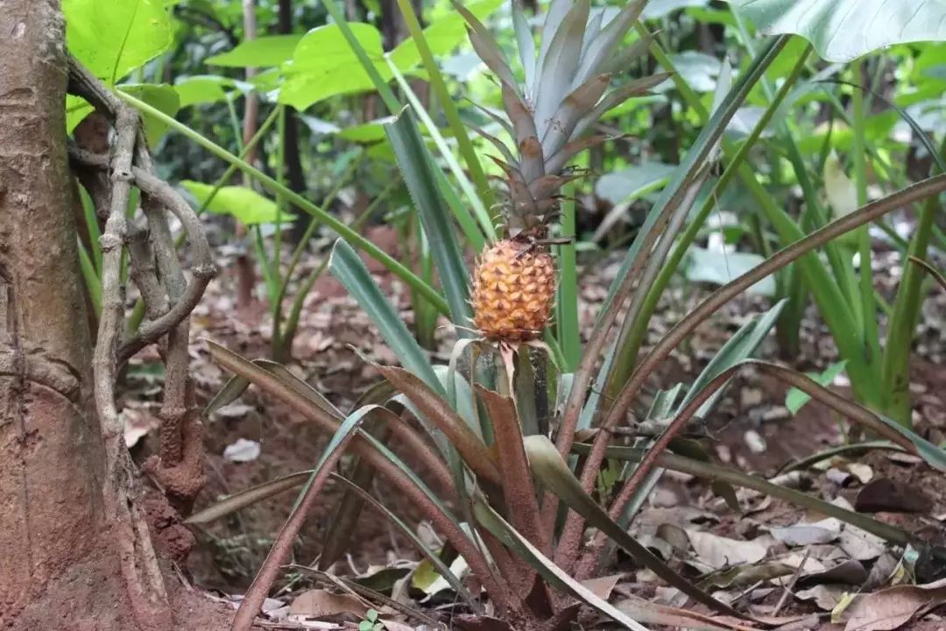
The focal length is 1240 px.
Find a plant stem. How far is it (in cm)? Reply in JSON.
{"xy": [300, 203], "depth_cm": 152.0}
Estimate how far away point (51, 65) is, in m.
1.20
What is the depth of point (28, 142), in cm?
117.3
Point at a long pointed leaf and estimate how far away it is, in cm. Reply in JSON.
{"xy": [433, 214], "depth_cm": 137.9}
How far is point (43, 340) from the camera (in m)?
1.18
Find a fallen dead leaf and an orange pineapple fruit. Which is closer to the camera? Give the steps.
Fallen dead leaf: at (728, 549), depth: about 155.1 cm
Orange pineapple fruit: at (513, 292), depth: about 126.2 cm
Comparison: 126.2 < 155.1
Closer: orange pineapple fruit
